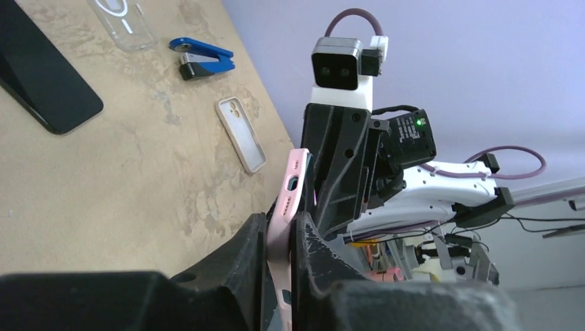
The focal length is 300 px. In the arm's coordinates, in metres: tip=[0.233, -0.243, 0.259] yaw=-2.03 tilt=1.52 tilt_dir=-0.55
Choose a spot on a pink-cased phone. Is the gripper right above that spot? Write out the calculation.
Pink-cased phone: pixel (291, 189)
Where the gripper would land: (37, 287)
Error right in the image ≈ -0.002 m
Error up in the image ≈ 0.013 m
Image right, in the arm's axes = (cos(yaw), sin(yaw)) = (cos(-2.03), sin(-2.03)) = (-0.443, -0.896)
Image up, in the arm's axes = (-sin(yaw), cos(yaw)) = (0.896, -0.443)
Move = error right × image right + error up × image up = -0.002 × (-0.443, -0.896) + 0.013 × (0.896, -0.443) = (0.013, -0.004) m
Goal = tip + move = (0.233, -0.243) + (0.013, -0.004) = (0.246, -0.247) m
Distance to move = √(0.013² + (-0.004)²) = 0.014 m
Lined up (within 0.02 m)? 0.014 < 0.02, so yes
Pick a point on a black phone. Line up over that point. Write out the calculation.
Black phone: pixel (41, 81)
Where the gripper would land: (37, 287)
Error right in the image ≈ -0.085 m
Error up in the image ≈ 0.180 m
Image right, in the arm's axes = (cos(yaw), sin(yaw)) = (cos(-2.03), sin(-2.03)) = (-0.443, -0.896)
Image up, in the arm's axes = (-sin(yaw), cos(yaw)) = (0.896, -0.443)
Move = error right × image right + error up × image up = -0.085 × (-0.443, -0.896) + 0.180 × (0.896, -0.443) = (0.199, -0.004) m
Goal = tip + move = (0.233, -0.243) + (0.199, -0.004) = (0.432, -0.247) m
Distance to move = √(0.199² + (-0.004)²) = 0.199 m
Lined up before the move (within 0.02 m)? 0.199 ≥ 0.02, so no
